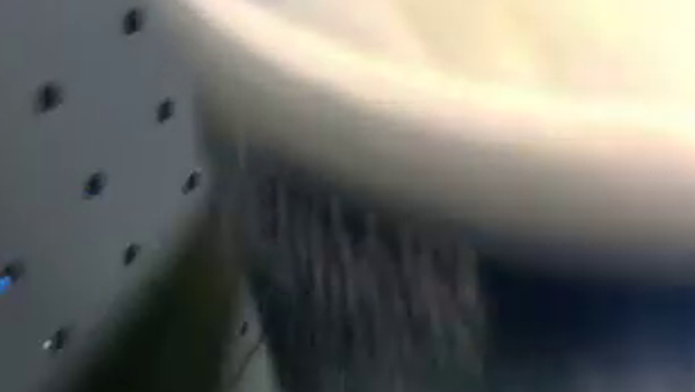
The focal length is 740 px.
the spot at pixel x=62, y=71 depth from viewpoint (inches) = 6.5
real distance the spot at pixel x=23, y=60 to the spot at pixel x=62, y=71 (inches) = 0.4
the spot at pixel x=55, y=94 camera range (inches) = 6.6
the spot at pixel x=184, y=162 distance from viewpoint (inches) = 7.9
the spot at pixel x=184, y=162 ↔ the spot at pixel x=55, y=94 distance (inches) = 1.6
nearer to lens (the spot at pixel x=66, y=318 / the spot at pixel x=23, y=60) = spot at pixel x=23, y=60
